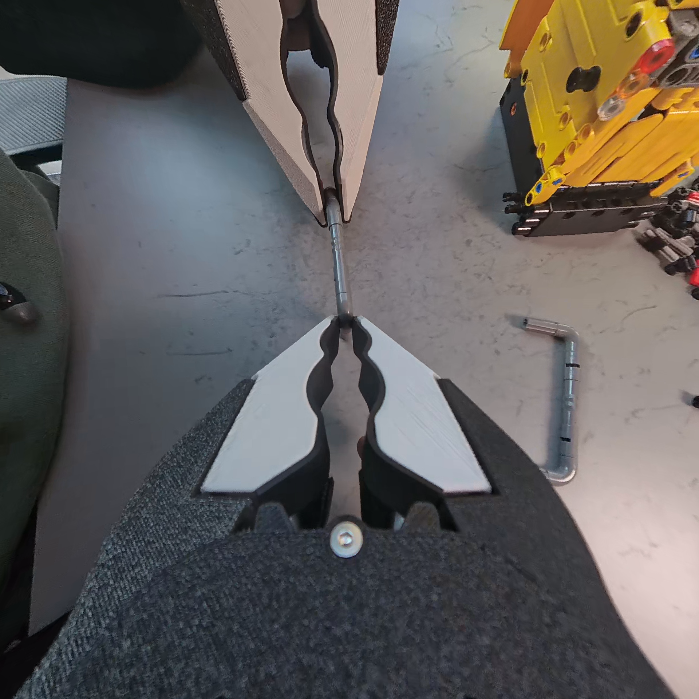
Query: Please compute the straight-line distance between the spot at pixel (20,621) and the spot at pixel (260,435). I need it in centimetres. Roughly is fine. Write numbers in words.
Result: twenty centimetres
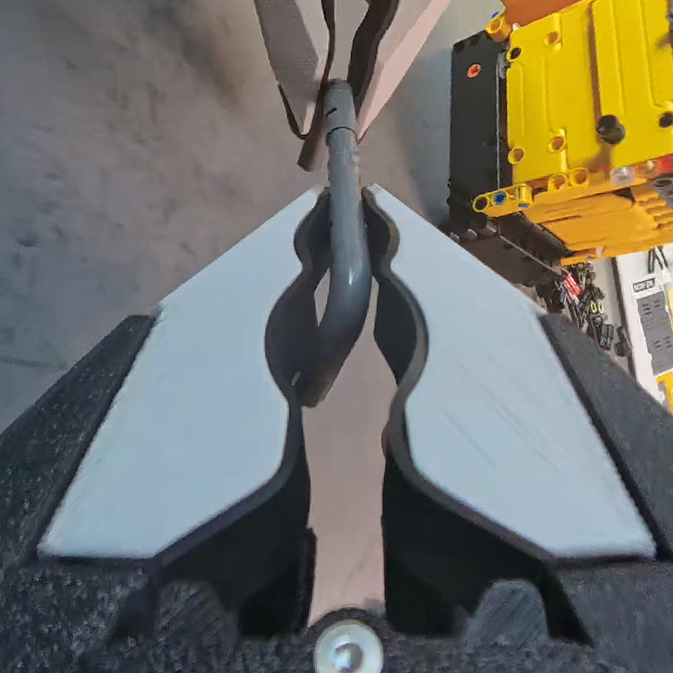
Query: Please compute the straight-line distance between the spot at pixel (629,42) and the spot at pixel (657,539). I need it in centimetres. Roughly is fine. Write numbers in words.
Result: nineteen centimetres
